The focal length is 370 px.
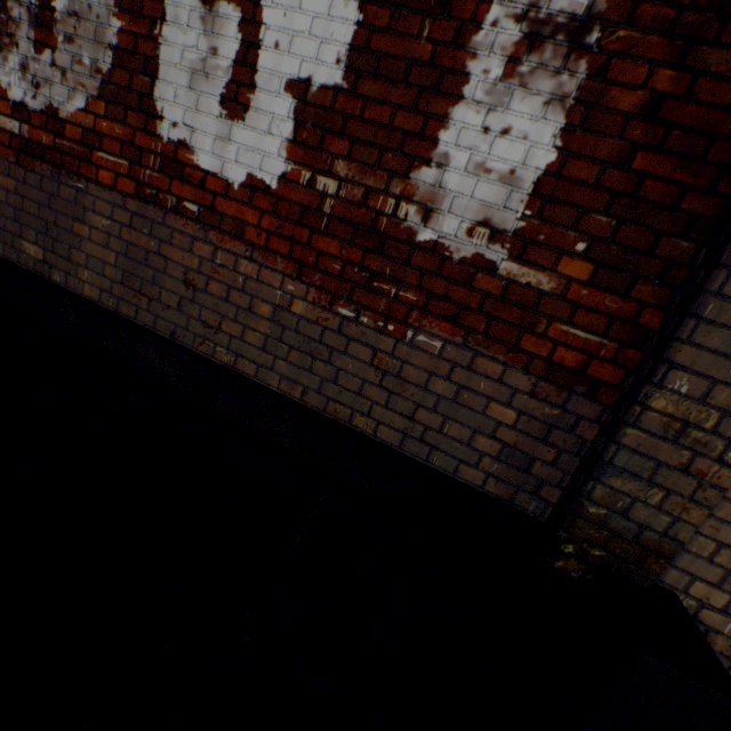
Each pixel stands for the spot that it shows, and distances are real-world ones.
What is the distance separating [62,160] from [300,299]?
1873 mm

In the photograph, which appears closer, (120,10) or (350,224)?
(350,224)

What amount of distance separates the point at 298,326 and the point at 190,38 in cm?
162

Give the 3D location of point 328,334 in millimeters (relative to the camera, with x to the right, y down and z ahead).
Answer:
(-203, -172, 2002)

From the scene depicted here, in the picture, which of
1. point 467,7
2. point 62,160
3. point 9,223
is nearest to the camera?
point 467,7

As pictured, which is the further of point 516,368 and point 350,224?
point 350,224

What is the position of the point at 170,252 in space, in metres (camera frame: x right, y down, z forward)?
(-1.18, -0.68, 2.21)

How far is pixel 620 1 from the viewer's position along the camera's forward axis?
1401 millimetres

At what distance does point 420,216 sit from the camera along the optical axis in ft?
5.75

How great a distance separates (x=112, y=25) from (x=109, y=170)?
759 millimetres

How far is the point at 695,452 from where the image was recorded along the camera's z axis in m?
1.43

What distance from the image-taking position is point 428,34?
161cm

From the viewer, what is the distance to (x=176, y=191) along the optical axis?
2.13 meters

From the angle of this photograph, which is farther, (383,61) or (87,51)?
(87,51)

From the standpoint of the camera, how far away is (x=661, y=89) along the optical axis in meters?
1.41

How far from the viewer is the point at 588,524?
5.24 feet

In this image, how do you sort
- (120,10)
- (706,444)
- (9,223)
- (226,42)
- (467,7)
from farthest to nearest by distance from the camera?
(9,223), (120,10), (226,42), (467,7), (706,444)

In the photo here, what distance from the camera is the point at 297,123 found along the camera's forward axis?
1851 millimetres

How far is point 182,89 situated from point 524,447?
8.62 feet

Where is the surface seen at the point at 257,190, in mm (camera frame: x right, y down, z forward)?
(-584, -949, 1978)

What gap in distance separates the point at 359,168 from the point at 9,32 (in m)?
2.50

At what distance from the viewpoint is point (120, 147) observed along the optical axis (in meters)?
2.19

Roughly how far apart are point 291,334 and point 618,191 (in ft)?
5.43
